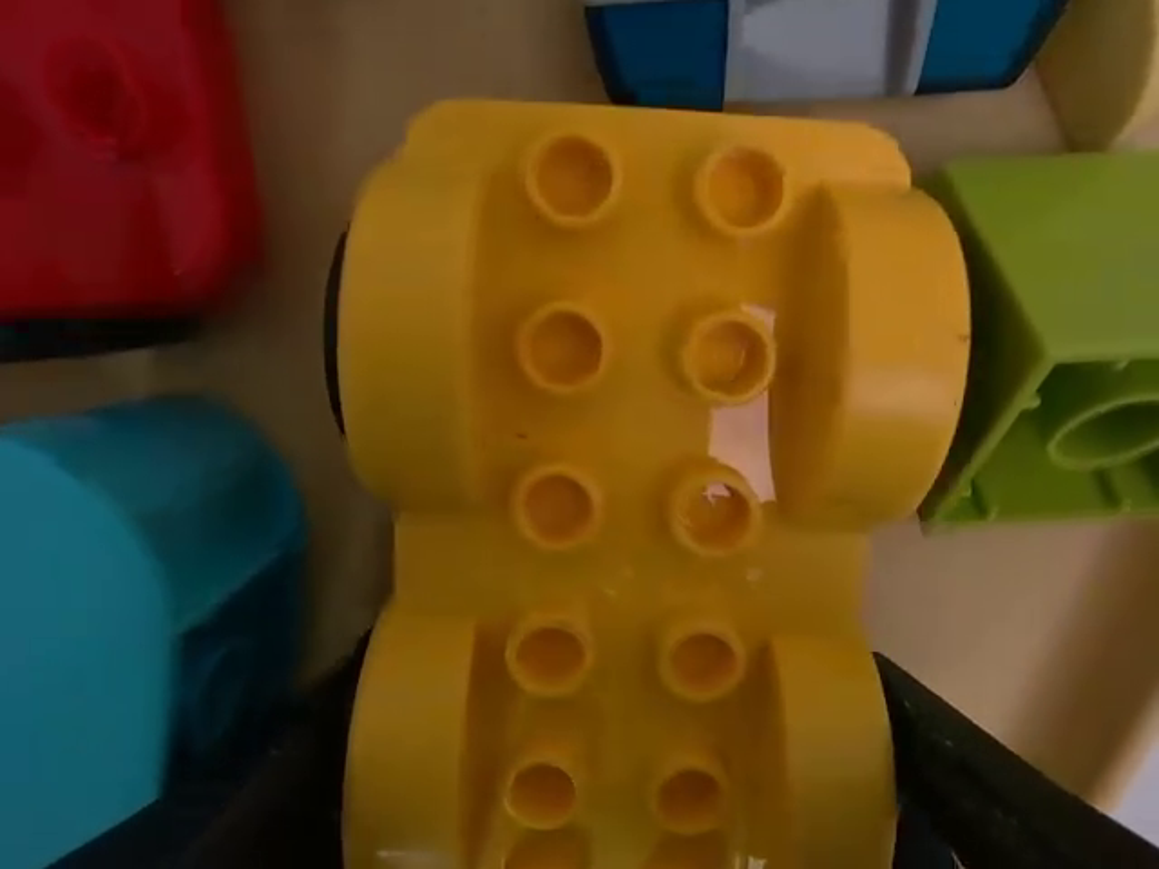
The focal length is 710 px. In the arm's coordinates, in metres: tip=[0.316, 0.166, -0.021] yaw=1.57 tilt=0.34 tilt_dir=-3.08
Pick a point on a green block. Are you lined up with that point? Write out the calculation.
Green block: pixel (1067, 324)
Spot straight below the gripper: (598, 697)
Error right in the image ~ 0.044 m
Error up in the image ~ 0.048 m
Image right, in the arm's axes = (cos(yaw), sin(yaw)) = (cos(1.57), sin(1.57)) = (0.001, 1.000)
Image up, in the arm's axes = (-sin(yaw), cos(yaw)) = (-1.000, 0.001)
Move = error right * image right + error up * image up = 0.044 * (0.001, 1.000) + 0.048 * (-1.000, 0.001) = (-0.048, 0.044) m
Target = tip + move = (0.316, 0.166) + (-0.048, 0.044) = (0.268, 0.210) m
Distance to move = sqrt((-0.048)**2 + 0.044**2) = 0.065 m
Lined up (within 0.02 m)? 0.065 >= 0.02, so no
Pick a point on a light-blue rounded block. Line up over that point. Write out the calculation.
Light-blue rounded block: pixel (109, 600)
Spot straight below the gripper: (598, 697)
Error right in the image ~ -0.044 m
Error up in the image ~ 0.023 m
Image right, in the arm's axes = (cos(yaw), sin(yaw)) = (cos(1.57), sin(1.57)) = (0.001, 1.000)
Image up, in the arm's axes = (-sin(yaw), cos(yaw)) = (-1.000, 0.001)
Move = error right * image right + error up * image up = -0.044 * (0.001, 1.000) + 0.023 * (-1.000, 0.001) = (-0.023, -0.044) m
Target = tip + move = (0.316, 0.166) + (-0.023, -0.044) = (0.293, 0.122) m
Distance to move = sqrt((-0.023)**2 + (-0.044)**2) = 0.050 m
Lined up before moving (within 0.02 m)? 0.050 >= 0.02, so no
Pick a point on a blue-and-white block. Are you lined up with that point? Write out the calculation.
Blue-and-white block: pixel (826, 46)
Spot straight below the gripper: (598, 697)
Error right in the image ~ 0.026 m
Error up in the image ~ 0.078 m
Image right, in the arm's axes = (cos(yaw), sin(yaw)) = (cos(1.57), sin(1.57)) = (0.001, 1.000)
Image up, in the arm's axes = (-sin(yaw), cos(yaw)) = (-1.000, 0.001)
Move = error right * image right + error up * image up = 0.026 * (0.001, 1.000) + 0.078 * (-1.000, 0.001) = (-0.078, 0.026) m
Target = tip + move = (0.316, 0.166) + (-0.078, 0.026) = (0.238, 0.192) m
Distance to move = sqrt((-0.078)**2 + 0.026**2) = 0.082 m
Lined up (within 0.02 m)? 0.082 >= 0.02, so no
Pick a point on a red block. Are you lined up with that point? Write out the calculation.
Red block: pixel (127, 147)
Spot straight below the gripper: (598, 697)
Error right in the image ~ -0.044 m
Error up in the image ~ 0.066 m
Image right, in the arm's axes = (cos(yaw), sin(yaw)) = (cos(1.57), sin(1.57)) = (0.001, 1.000)
Image up, in the arm's axes = (-sin(yaw), cos(yaw)) = (-1.000, 0.001)
Move = error right * image right + error up * image up = -0.044 * (0.001, 1.000) + 0.066 * (-1.000, 0.001) = (-0.066, -0.044) m
Target = tip + move = (0.316, 0.166) + (-0.066, -0.044) = (0.250, 0.122) m
Distance to move = sqrt((-0.066)**2 + (-0.044)**2) = 0.079 m
Lined up (within 0.02 m)? 0.079 >= 0.02, so no
